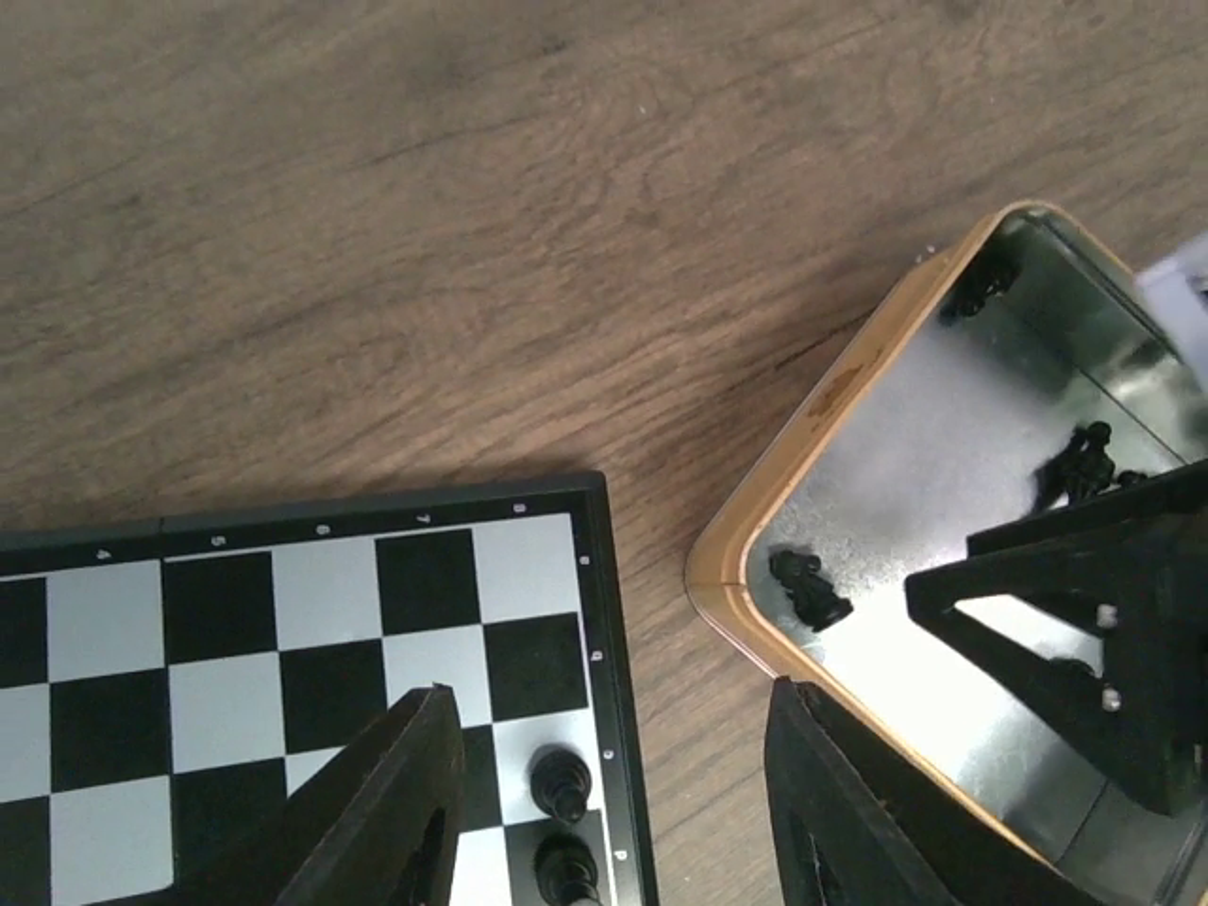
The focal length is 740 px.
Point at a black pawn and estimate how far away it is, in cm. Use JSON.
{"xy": [559, 782], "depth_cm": 23.3}
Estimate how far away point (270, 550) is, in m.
0.233
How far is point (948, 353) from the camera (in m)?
0.299
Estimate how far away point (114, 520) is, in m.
0.242
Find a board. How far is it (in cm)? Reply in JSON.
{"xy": [195, 659], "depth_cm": 22.5}
